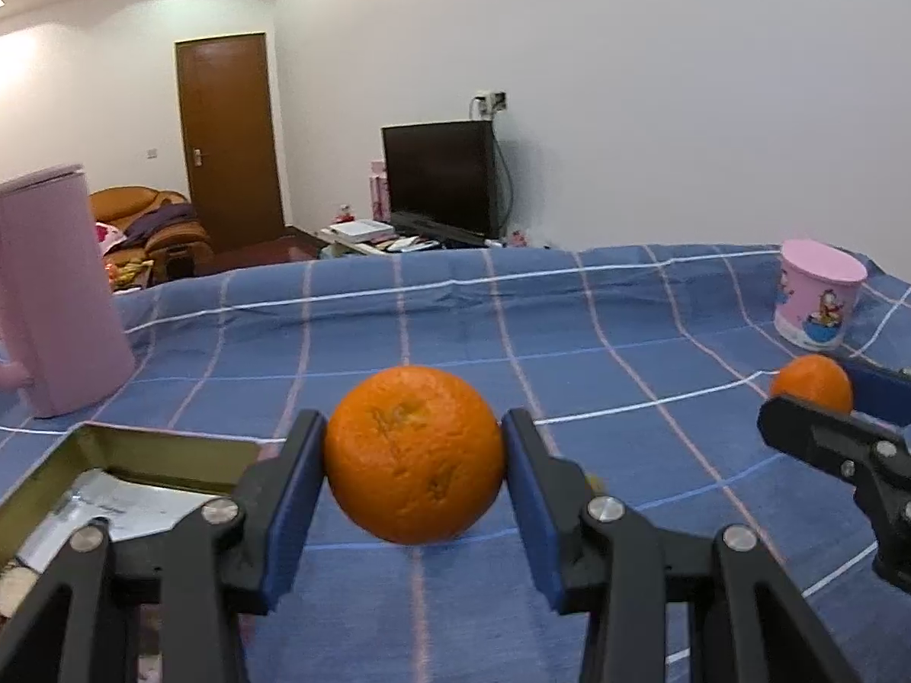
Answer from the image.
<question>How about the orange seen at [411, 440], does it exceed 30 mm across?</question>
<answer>Yes</answer>
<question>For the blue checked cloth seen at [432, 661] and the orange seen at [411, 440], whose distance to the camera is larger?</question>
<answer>The blue checked cloth</answer>
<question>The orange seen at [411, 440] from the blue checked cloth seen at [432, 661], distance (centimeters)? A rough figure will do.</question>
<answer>12 cm</answer>
